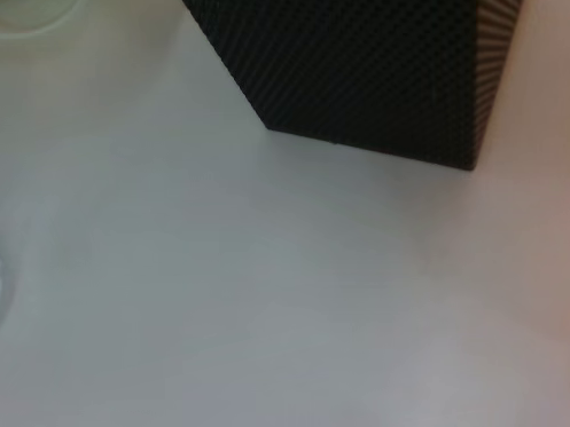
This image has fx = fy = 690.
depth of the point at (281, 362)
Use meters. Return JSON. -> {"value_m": 0.211}
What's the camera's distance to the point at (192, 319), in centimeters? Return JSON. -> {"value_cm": 22.2}
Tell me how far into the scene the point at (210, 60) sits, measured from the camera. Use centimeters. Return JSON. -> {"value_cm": 25.0}
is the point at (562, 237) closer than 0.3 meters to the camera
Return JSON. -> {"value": true}
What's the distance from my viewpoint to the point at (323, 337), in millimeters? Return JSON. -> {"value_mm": 210}
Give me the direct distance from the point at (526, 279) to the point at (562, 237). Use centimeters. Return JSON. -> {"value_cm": 1.6}
